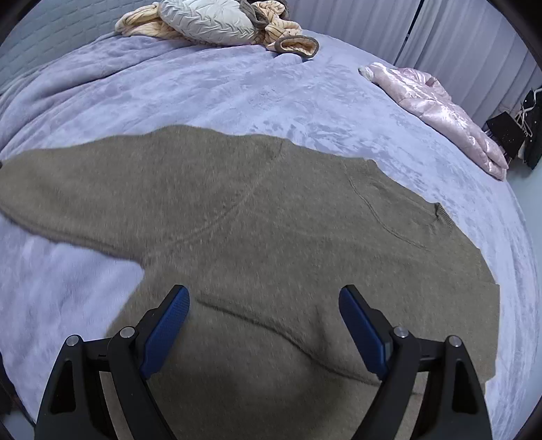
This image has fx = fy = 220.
The camera is separated from the surface at column 181, row 74 by thirty-three centimetres.
Looking at the surface at column 136, row 152 and the surface at column 228, row 129, what sits nearer the lens is the surface at column 136, row 152.
The estimated depth of the surface at column 215, row 206 from the camera is seventeen centimetres.
Of the surface at column 80, row 198 and the surface at column 255, row 143, the more remote from the camera is the surface at column 255, row 143.
In camera coordinates, the surface at column 334, row 192 has a depth of twenty-one centimetres.
